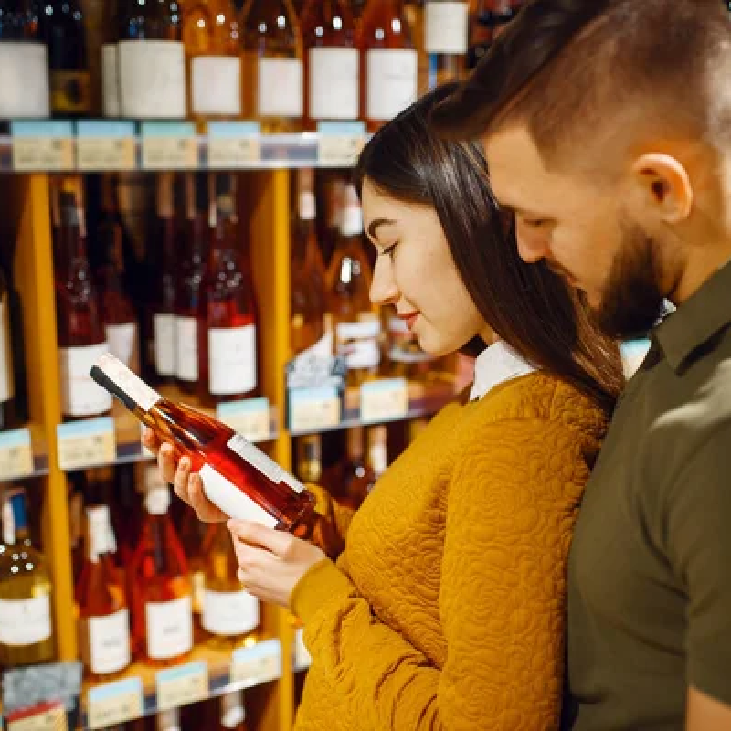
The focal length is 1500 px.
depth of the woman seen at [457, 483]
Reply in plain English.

1.36 m or so.

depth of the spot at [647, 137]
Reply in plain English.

1.19 m or so.

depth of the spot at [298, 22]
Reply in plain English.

2.17 m or so.

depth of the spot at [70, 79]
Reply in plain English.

1.96 m or so.

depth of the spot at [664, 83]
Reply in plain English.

1.19 m or so.

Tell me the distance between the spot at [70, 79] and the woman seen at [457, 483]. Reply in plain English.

Roughly 0.91 m.

